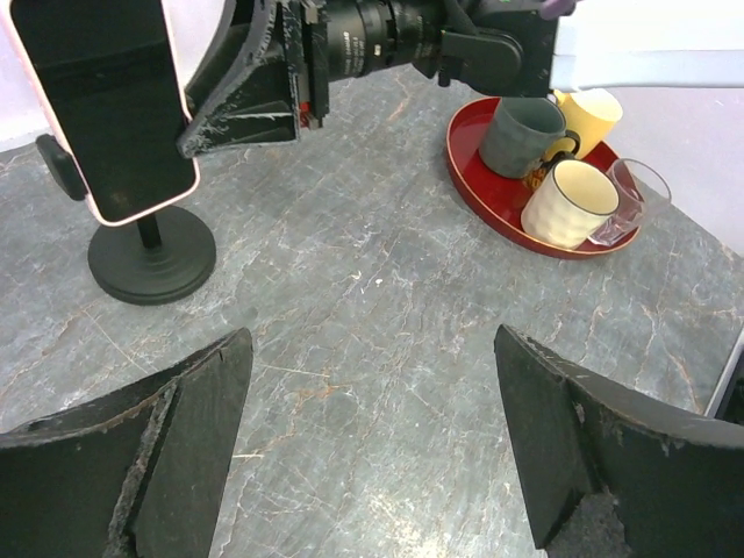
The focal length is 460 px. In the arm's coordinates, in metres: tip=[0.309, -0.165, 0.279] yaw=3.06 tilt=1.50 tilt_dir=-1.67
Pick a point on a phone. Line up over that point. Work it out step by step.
Phone: at (99, 57)
Where the gripper would land: (307, 492)
Error right in the picture ≈ -0.143 m
Error up in the picture ≈ 0.162 m
Picture right, in the arm's axes = (cos(yaw), sin(yaw)) = (cos(3.06), sin(3.06)) = (-0.997, 0.082)
Picture up, in the arm's axes = (-sin(yaw), cos(yaw)) = (-0.082, -0.997)
Move = error right × picture right + error up × picture up = -0.143 × (-0.997, 0.082) + 0.162 × (-0.082, -0.997) = (0.129, -0.173) m
New position = tip + move = (0.309, -0.165) + (0.129, -0.173) = (0.438, -0.338) m
Distance to move = √(0.129² + (-0.173)²) = 0.216 m
Lined up before the move (within 0.02 m)? 0.216 ≥ 0.02, so no
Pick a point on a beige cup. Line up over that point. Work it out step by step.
Beige cup: at (574, 200)
Where the gripper would land: (307, 492)
Error right in the picture ≈ 0.271 m
Error up in the picture ≈ 0.299 m
Picture right, in the arm's axes = (cos(yaw), sin(yaw)) = (cos(3.06), sin(3.06)) = (-0.997, 0.082)
Picture up, in the arm's axes = (-sin(yaw), cos(yaw)) = (-0.082, -0.997)
Move = error right × picture right + error up × picture up = 0.271 × (-0.997, 0.082) + 0.299 × (-0.082, -0.997) = (-0.295, -0.276) m
New position = tip + move = (0.309, -0.165) + (-0.295, -0.276) = (0.014, -0.441) m
Distance to move = √((-0.295)² + (-0.276)²) = 0.404 m
Lined up before the move (within 0.02 m)? 0.404 ≥ 0.02, so no
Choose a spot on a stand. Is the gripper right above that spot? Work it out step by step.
Stand: at (148, 262)
Where the gripper would land: (307, 492)
Error right in the picture ≈ -0.164 m
Error up in the picture ≈ 0.184 m
Picture right, in the arm's axes = (cos(yaw), sin(yaw)) = (cos(3.06), sin(3.06)) = (-0.997, 0.082)
Picture up, in the arm's axes = (-sin(yaw), cos(yaw)) = (-0.082, -0.997)
Move = error right × picture right + error up × picture up = -0.164 × (-0.997, 0.082) + 0.184 × (-0.082, -0.997) = (0.148, -0.197) m
New position = tip + move = (0.309, -0.165) + (0.148, -0.197) = (0.457, -0.362) m
Distance to move = √(0.148² + (-0.197)²) = 0.246 m
Lined up (within 0.02 m)? 0.246 ≥ 0.02, so no
